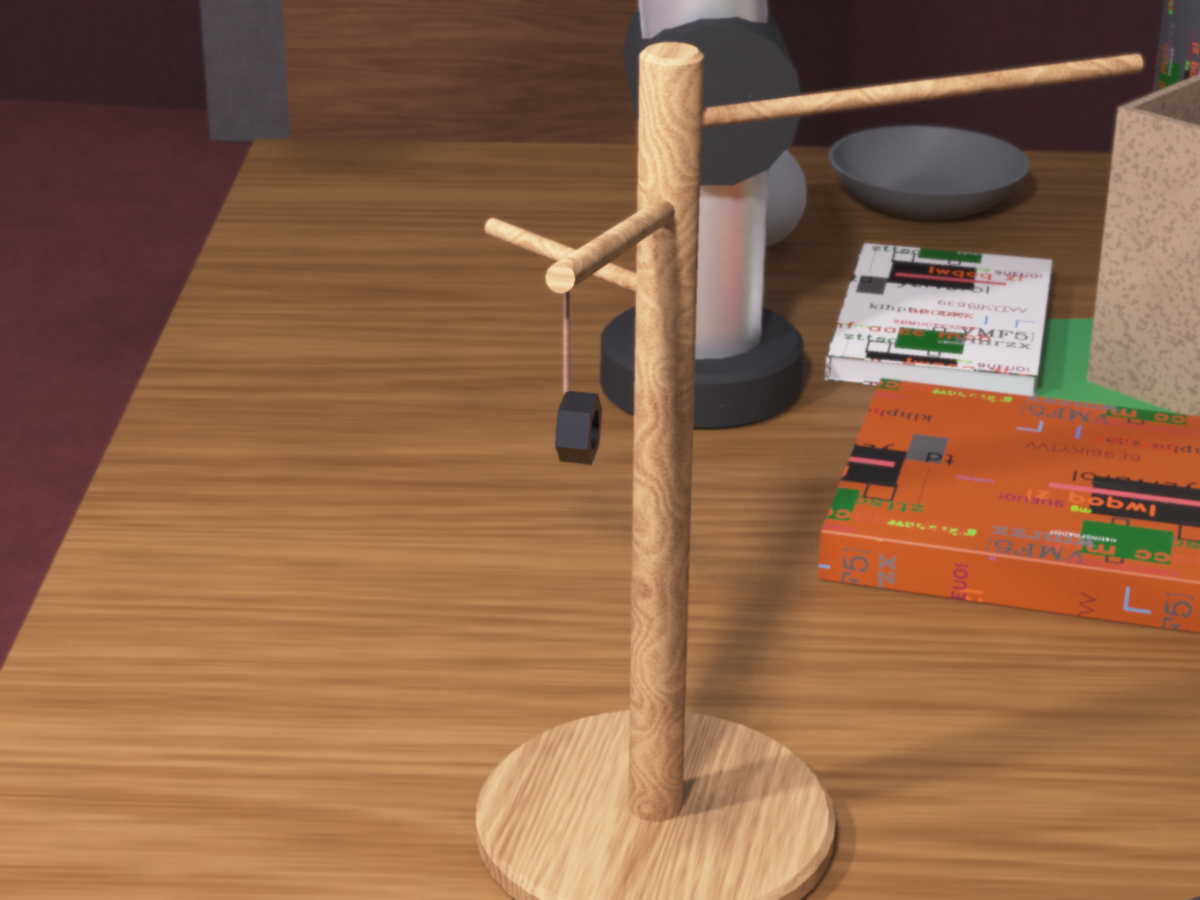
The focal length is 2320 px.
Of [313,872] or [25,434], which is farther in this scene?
[25,434]

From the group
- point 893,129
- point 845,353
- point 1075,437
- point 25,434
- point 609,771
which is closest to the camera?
point 609,771

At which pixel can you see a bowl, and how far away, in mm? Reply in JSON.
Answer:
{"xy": [928, 170], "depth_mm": 1676}

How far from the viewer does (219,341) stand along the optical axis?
1.423 m

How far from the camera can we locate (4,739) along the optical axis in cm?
104.0

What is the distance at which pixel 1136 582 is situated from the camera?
112.2cm

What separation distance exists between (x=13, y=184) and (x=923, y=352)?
2.530 m

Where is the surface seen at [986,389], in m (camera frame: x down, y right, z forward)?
(-0.036, 0.227, 1.360)

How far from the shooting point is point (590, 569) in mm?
1179

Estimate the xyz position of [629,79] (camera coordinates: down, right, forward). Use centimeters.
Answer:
(-20.3, 1.6, 127.2)

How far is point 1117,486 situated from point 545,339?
38.9 cm

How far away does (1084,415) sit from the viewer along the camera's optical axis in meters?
1.273

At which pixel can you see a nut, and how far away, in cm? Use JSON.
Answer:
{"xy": [578, 427], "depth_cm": 70.4}

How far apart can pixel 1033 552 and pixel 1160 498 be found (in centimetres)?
9.4

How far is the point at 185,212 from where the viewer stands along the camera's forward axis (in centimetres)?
351.9

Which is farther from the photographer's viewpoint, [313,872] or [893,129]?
[893,129]

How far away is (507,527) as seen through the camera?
121.7 centimetres

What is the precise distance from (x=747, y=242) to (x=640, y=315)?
44.3cm

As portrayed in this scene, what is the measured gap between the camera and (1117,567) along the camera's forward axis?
1.125m
